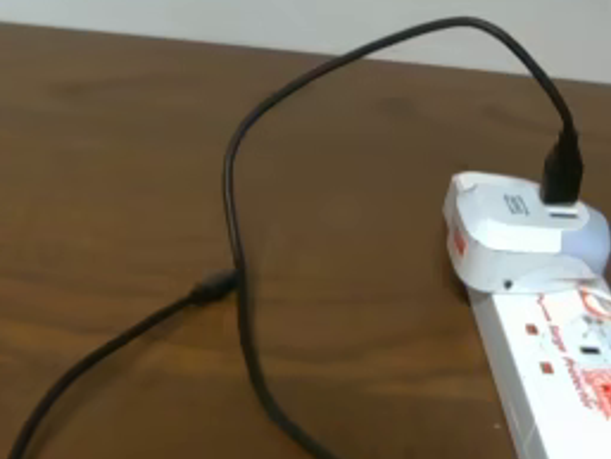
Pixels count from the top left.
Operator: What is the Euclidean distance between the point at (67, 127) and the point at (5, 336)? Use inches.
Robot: 7.3 in.
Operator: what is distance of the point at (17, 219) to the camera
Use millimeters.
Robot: 402 mm.
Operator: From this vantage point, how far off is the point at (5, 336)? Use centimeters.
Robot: 33.6 cm.
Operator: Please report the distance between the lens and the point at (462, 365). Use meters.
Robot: 0.344 m.
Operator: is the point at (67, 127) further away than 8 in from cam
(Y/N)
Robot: Y.
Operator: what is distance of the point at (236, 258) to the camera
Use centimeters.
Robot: 38.7 cm.
